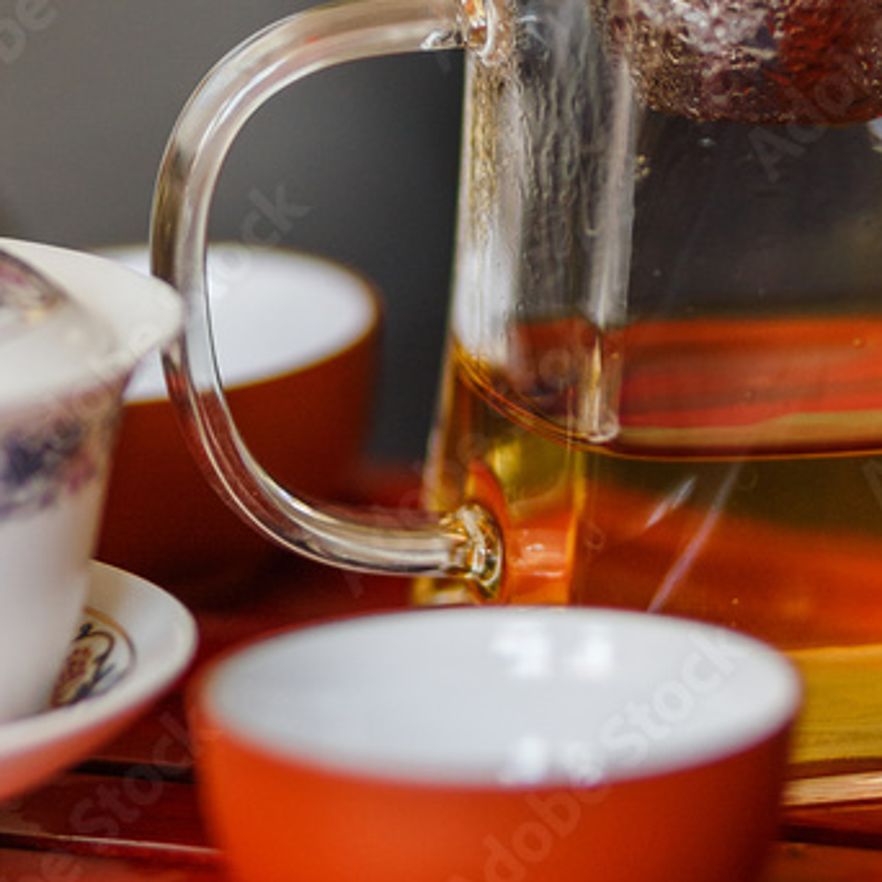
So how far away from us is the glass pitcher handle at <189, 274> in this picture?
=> about 17.2 inches
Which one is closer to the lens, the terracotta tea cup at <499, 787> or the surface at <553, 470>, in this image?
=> the terracotta tea cup at <499, 787>
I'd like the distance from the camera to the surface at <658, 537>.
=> about 17.1 inches
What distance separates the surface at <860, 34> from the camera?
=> about 17.0 inches
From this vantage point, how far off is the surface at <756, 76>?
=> about 17.2 inches
